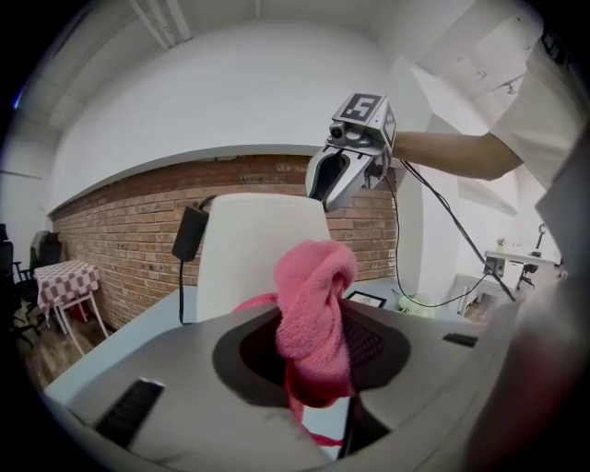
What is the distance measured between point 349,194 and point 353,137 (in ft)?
0.278

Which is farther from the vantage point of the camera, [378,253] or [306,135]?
[378,253]

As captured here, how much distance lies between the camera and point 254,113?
489 millimetres

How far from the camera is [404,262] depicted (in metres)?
0.686

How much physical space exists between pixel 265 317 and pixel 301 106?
2.529 ft

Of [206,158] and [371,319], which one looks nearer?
[371,319]

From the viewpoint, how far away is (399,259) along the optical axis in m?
0.724

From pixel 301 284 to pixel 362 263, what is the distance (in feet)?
2.452

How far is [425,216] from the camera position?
0.560 m

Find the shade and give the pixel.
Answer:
(254,248)

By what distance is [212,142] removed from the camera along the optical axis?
0.475 m

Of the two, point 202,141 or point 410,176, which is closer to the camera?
point 202,141

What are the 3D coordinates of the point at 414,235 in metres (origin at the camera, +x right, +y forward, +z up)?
(0.593, 0.622, -0.018)

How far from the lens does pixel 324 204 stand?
184mm

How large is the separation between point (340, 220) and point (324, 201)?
1.794 feet

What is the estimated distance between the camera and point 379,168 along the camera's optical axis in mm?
188

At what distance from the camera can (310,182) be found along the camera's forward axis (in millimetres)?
206

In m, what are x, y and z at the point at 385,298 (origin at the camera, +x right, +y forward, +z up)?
(0.377, 0.542, -0.301)
